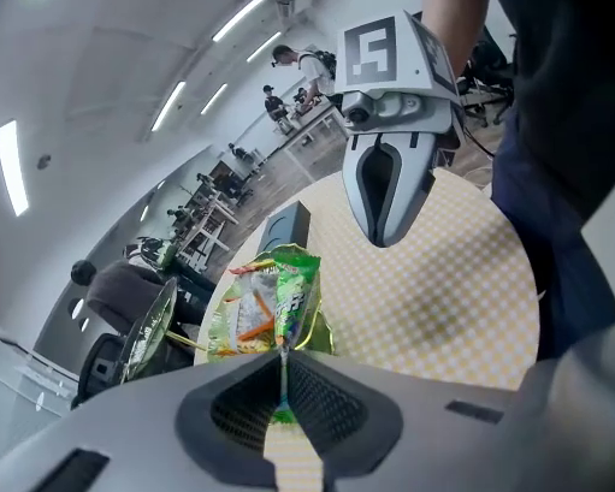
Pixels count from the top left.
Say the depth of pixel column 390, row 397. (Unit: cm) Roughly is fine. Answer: 5 cm
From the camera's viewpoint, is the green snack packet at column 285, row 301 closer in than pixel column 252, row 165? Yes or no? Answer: yes
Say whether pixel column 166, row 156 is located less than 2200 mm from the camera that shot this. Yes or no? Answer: no
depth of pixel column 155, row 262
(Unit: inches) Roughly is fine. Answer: 66 in
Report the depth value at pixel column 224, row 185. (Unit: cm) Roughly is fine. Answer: 461 cm
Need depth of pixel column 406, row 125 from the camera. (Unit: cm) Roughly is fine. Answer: 13 cm
